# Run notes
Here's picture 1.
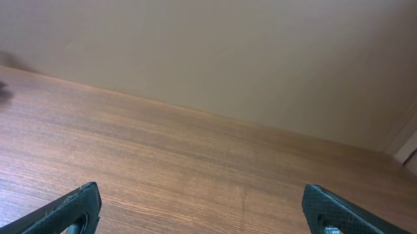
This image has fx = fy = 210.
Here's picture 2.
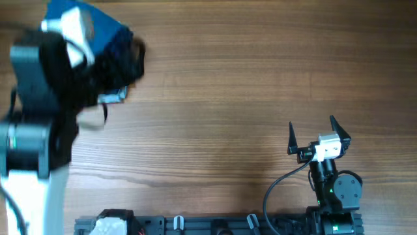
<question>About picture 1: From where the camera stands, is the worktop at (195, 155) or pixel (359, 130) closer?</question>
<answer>worktop at (195, 155)</answer>
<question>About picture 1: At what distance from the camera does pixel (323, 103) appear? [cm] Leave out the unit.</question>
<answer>57.6</answer>
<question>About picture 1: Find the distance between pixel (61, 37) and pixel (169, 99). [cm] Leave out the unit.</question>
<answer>34.7</answer>
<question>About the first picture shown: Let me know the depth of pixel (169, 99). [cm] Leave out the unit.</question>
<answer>63.2</answer>
